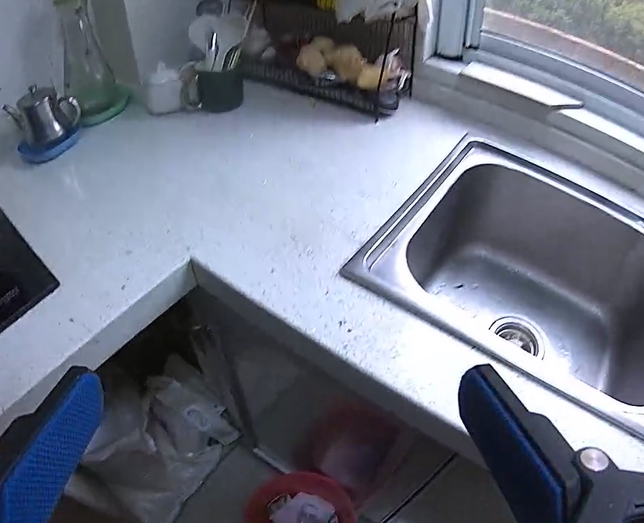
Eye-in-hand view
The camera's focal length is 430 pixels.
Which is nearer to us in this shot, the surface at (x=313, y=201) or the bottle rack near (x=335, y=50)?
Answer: the surface at (x=313, y=201)
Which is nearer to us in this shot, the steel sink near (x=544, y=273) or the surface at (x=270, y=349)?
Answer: the surface at (x=270, y=349)
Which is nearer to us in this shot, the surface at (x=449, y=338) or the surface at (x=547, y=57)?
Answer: the surface at (x=449, y=338)
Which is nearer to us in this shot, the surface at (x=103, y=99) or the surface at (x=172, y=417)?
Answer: the surface at (x=103, y=99)
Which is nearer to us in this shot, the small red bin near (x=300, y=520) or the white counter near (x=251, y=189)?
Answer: the white counter
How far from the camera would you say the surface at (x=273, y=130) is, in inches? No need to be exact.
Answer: 26 in
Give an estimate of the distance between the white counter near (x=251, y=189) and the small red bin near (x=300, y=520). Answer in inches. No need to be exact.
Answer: 28 in
